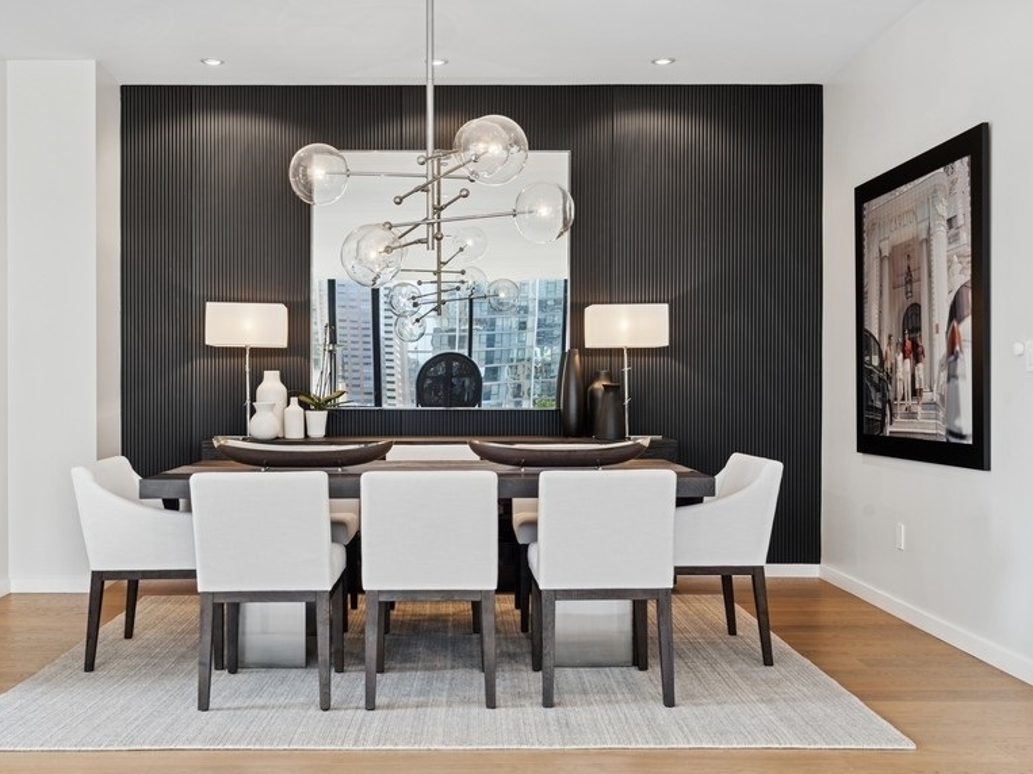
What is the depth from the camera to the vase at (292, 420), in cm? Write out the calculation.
Opposite edges: (293, 396), (293, 439)
Actual size parallel to the image plane ≈ 23.5 cm
Apparent size = 439 - 396 = 43 px
Focal length ≈ 1120 px
Distance from the camera = focal length × actual size / apparent size = 1120 × 23.5 / 43 = 612.1 cm
